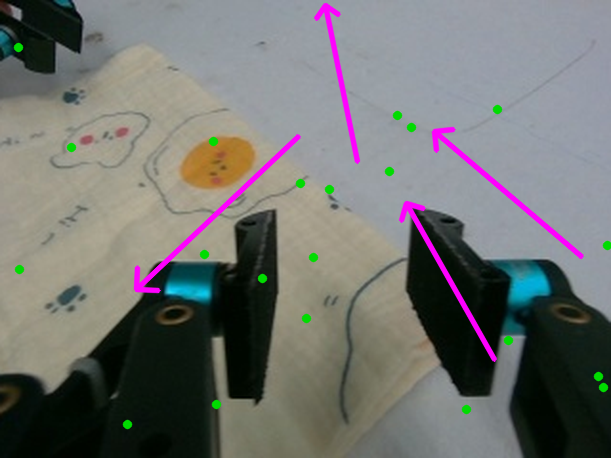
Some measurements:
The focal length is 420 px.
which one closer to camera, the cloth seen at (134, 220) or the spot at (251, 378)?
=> The spot at (251, 378)
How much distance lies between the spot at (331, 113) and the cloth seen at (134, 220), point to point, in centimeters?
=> 11.9 cm
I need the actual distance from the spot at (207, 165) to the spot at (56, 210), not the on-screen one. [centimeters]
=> 8.3 cm
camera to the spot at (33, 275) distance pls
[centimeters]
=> 18.6 cm
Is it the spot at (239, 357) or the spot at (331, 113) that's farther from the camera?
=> The spot at (331, 113)
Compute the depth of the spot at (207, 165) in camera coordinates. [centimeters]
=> 20.2 cm
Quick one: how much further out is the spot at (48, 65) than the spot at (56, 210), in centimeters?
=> 3.9 cm
